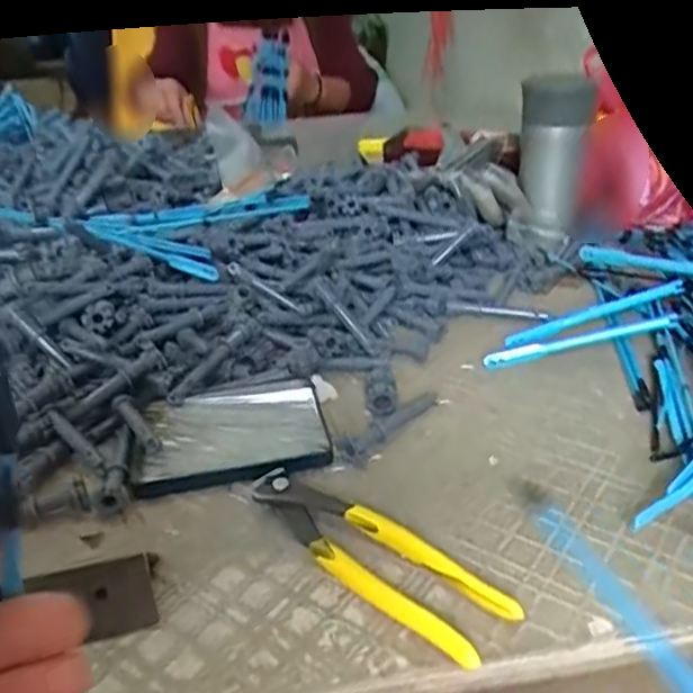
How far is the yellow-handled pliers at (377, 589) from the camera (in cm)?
37.8
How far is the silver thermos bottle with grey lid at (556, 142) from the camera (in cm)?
72.7
